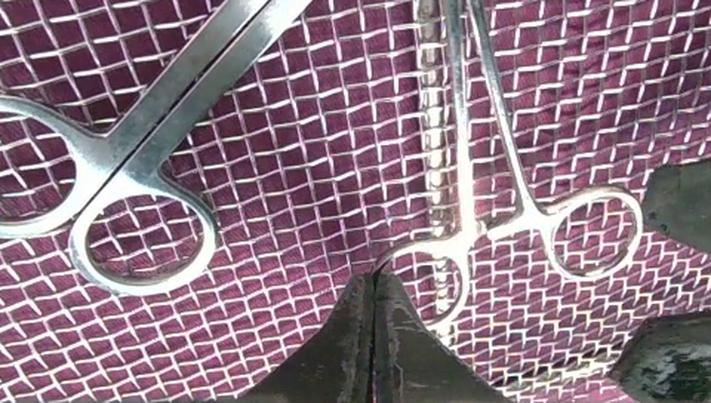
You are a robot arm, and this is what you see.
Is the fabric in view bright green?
No, the fabric is purple.
Tell me the distance between point column 116, row 163 and the spot @ column 461, row 107.
about 6.9 centimeters
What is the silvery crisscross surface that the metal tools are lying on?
A wire mesh
What's the camera's distance to point column 116, row 163?
about 11.8 centimeters
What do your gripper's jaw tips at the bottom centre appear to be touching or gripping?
A metal tool's ring handle
